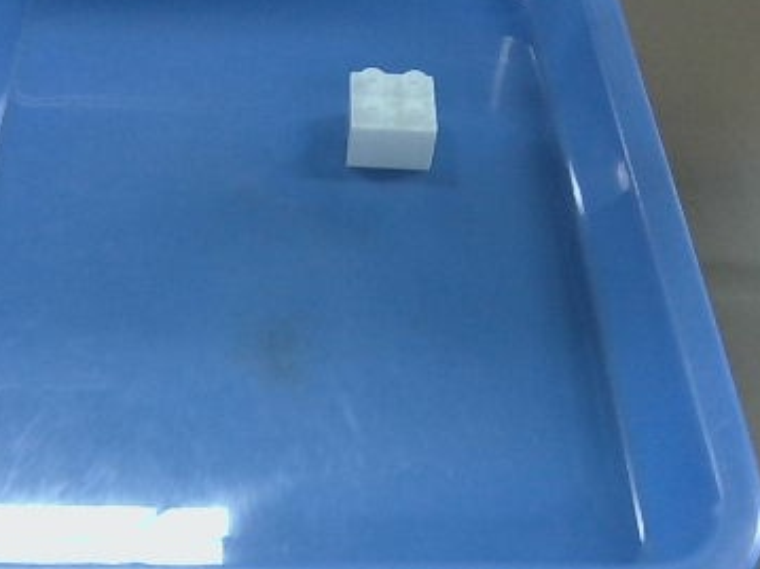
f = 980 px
The width across the block located at (394,117) works out to 1.3 inches.
The camera depth at the block located at (394,117) is 14.3 inches.
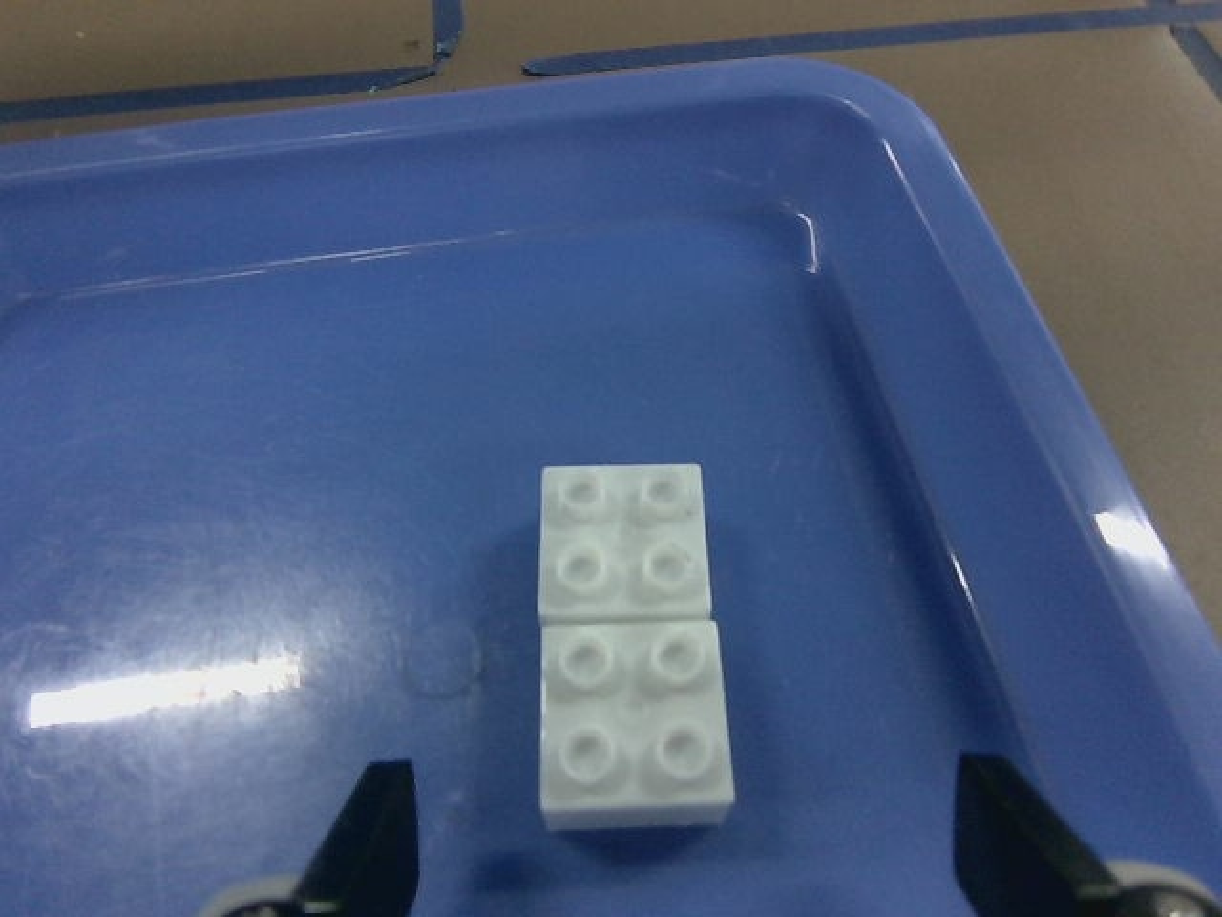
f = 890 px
The camera depth at the tray is 8.7 inches.
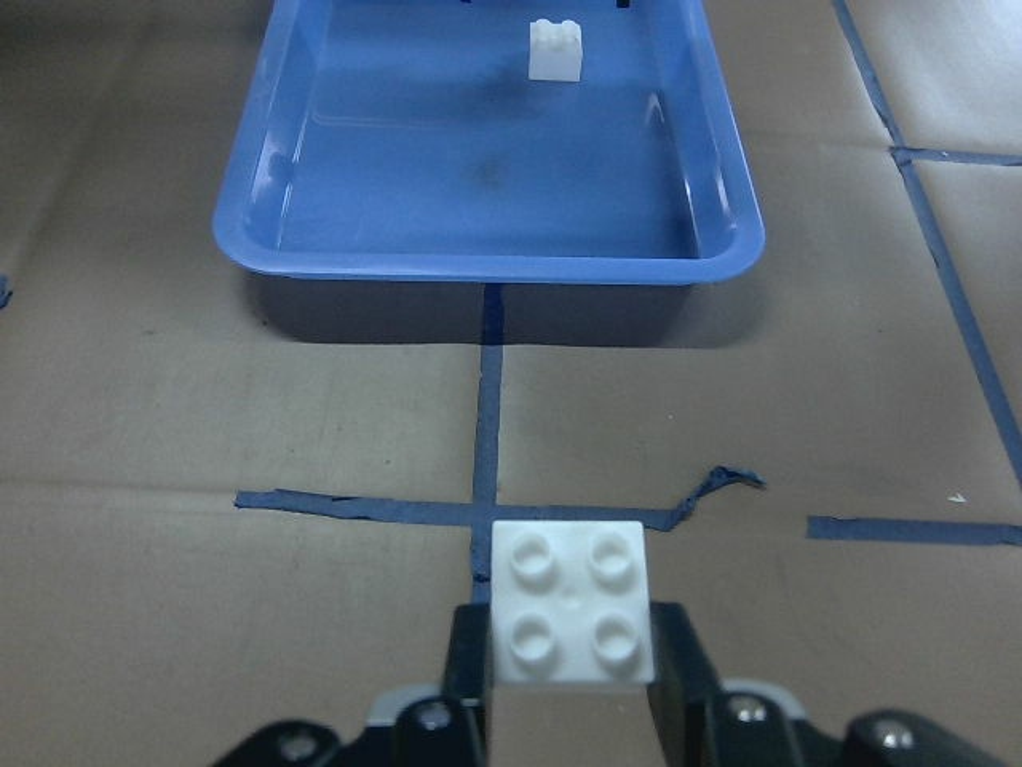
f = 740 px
The camera depth at the block located at (569,603) is 5.7 inches.
